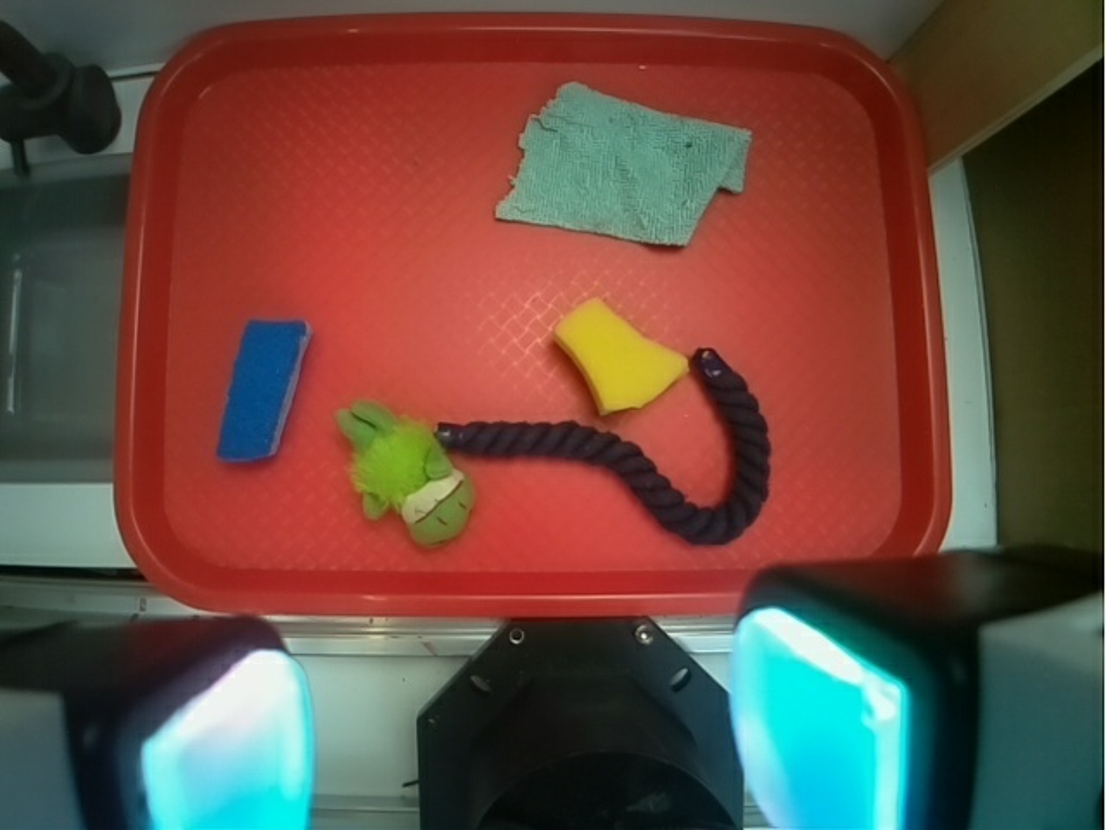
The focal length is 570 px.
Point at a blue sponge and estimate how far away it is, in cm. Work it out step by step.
Location: (270, 353)
Edge pixels: (240, 461), (280, 321)
Size in the image = √((280 - 240)² + (461 - 321)²) = 146 px
True size ≈ 7.0 cm
Depth = focal length · true size / size in the image = 570 · 7.0 / 146 = 27.3 cm
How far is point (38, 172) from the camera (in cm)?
29.6
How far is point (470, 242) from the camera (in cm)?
28.9
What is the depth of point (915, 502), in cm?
28.0
